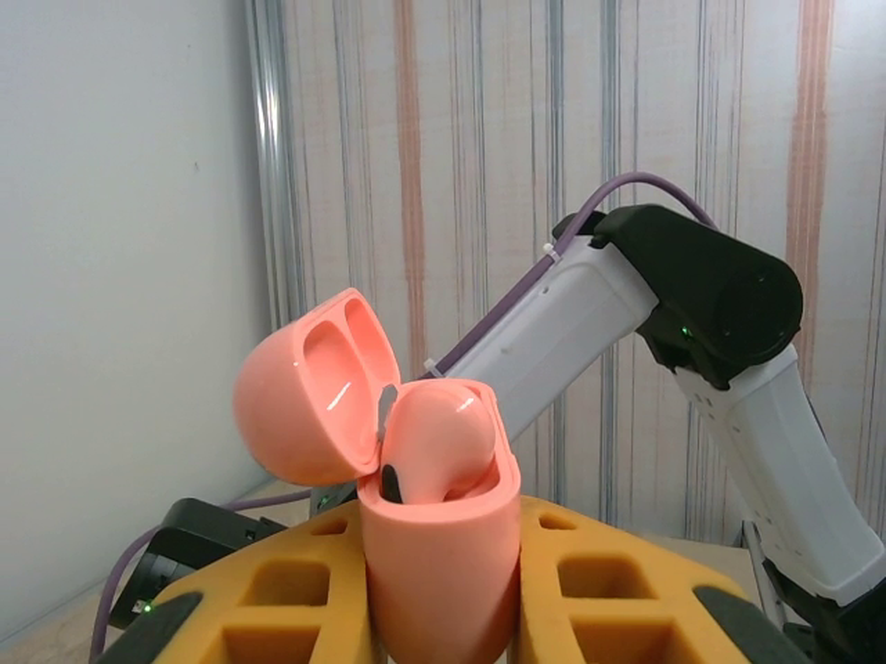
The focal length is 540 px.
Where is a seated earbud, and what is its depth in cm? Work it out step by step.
Pixel: (438, 448)
Opposite edges: (384, 441), (494, 441)
Size in pixels = 494 − 384 = 110 px
True size ≈ 1.5 cm
Depth = focal length × true size / size in pixels = 540 × 1.5 / 110 = 7.4 cm
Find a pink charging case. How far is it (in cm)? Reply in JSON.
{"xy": [440, 559], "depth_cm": 6.4}
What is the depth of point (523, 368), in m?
0.306
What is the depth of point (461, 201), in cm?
82.3
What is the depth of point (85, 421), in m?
0.710
